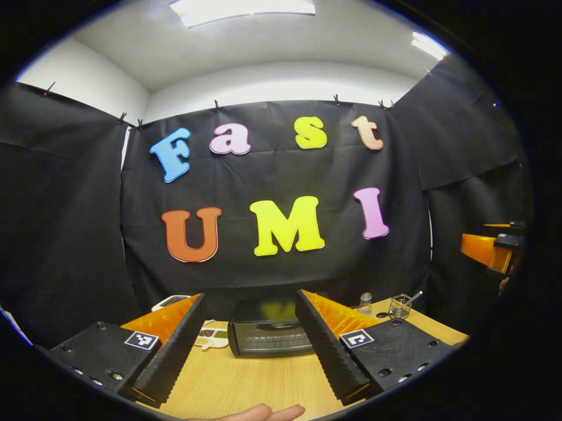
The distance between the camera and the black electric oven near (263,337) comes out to 41.6cm.
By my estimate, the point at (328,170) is 90.4cm from the camera.
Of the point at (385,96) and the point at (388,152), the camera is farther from the point at (385,96).
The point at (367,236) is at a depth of 84.4cm.
